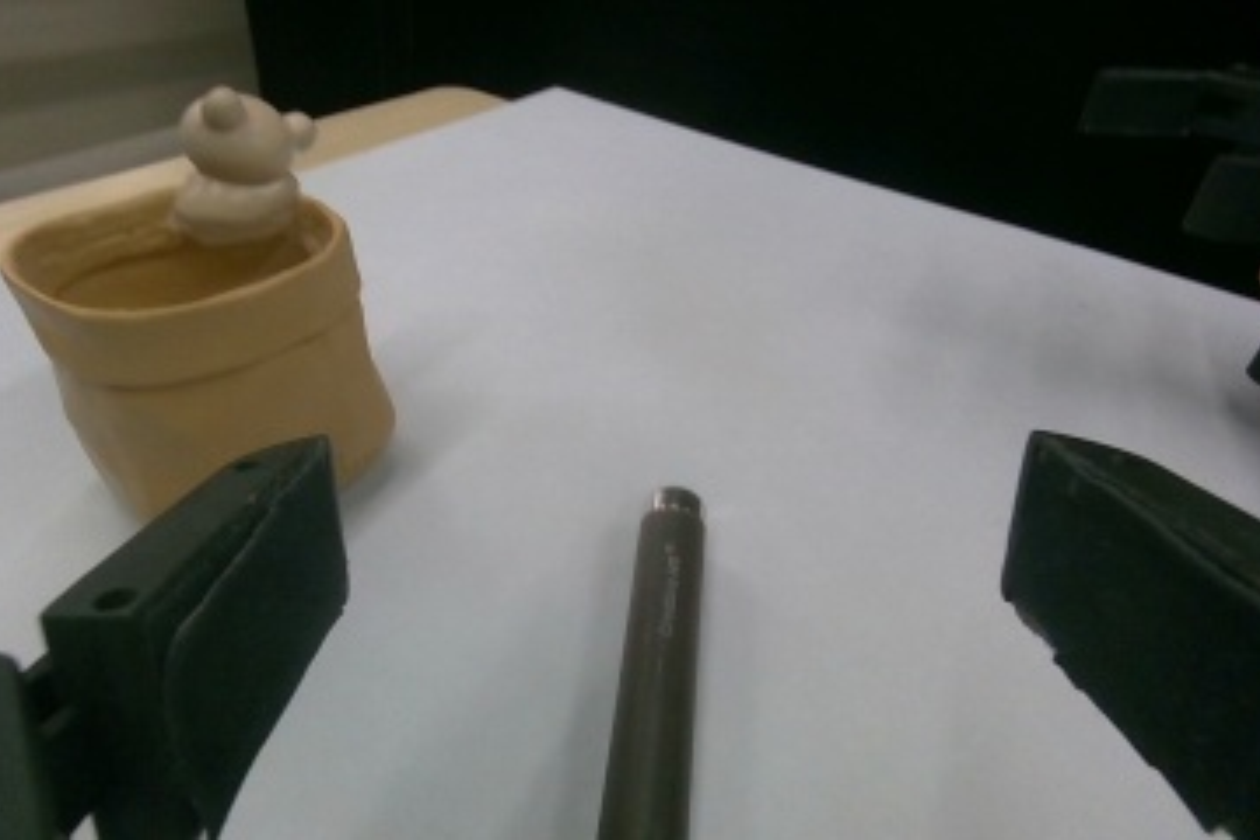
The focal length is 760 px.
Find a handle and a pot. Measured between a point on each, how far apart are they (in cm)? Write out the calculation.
Handle: pixel (656, 666), depth ≈ 17.8 cm
Pot: pixel (197, 344), depth ≈ 16.9 cm
Offset across the image ≈ 12.7 cm
Depth offset = 17.8 − 16.9 = 0.9 cm
Straight-line distance = √(offset across the image² + depth offset²) = √(12.7² + 0.9²) = 12.7 cm
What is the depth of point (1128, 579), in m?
0.08
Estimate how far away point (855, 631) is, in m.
0.21
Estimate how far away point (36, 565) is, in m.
0.20
